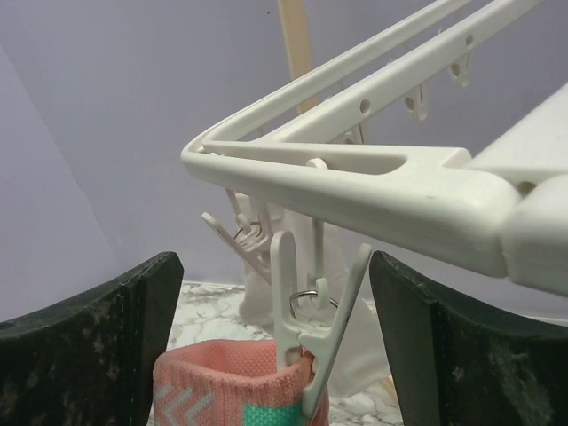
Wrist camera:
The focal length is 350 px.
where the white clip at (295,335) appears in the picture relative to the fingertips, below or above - Below
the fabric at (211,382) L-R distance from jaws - Left by 0.6 in
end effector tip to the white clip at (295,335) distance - 1.9 in
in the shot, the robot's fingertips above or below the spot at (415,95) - Below
